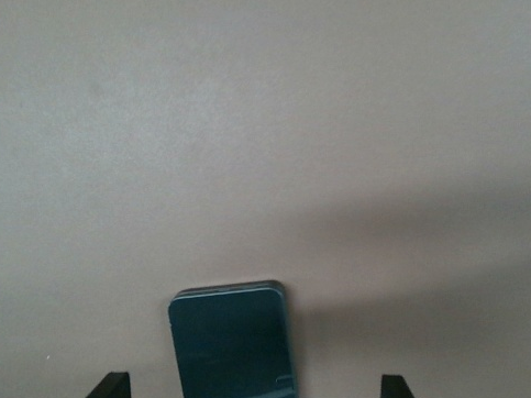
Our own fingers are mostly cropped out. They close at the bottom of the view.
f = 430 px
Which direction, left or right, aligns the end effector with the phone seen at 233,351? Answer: left
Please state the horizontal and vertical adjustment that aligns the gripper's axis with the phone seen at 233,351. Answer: 2.1 cm to the left / 2.5 cm down
